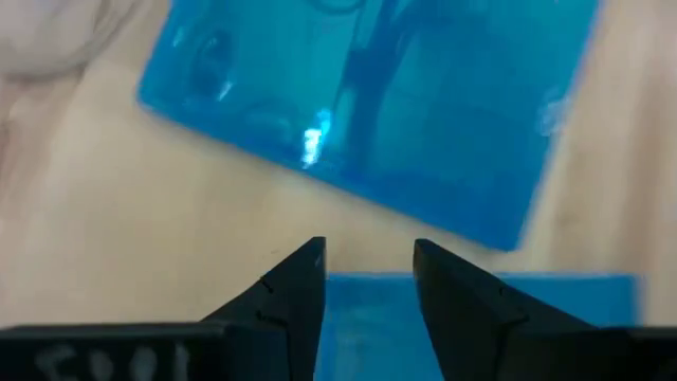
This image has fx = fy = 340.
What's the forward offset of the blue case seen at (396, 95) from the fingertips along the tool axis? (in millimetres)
68 mm along the approach axis.
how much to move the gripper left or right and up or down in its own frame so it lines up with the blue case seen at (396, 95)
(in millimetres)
The gripper should go 15 mm right and 44 mm up.
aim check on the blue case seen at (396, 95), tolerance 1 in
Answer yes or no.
no
